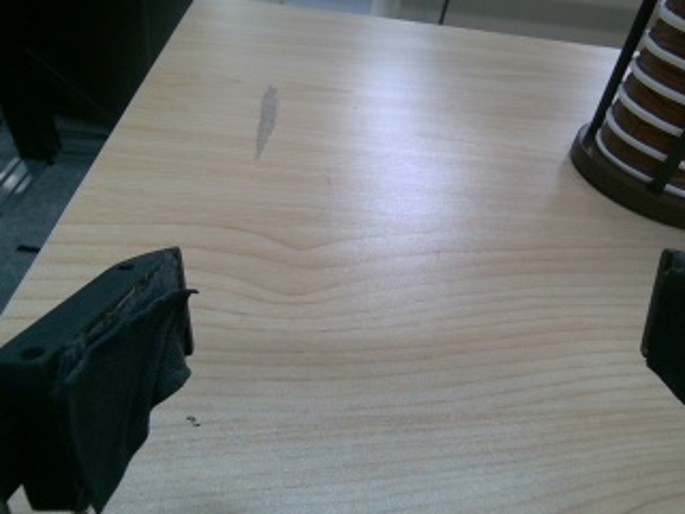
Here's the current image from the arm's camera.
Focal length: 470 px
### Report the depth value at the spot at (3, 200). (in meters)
1.134 metres.

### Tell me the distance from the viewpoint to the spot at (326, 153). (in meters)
0.248 metres.

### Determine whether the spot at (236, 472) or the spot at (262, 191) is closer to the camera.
The spot at (236, 472).

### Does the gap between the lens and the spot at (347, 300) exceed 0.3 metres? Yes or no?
No.

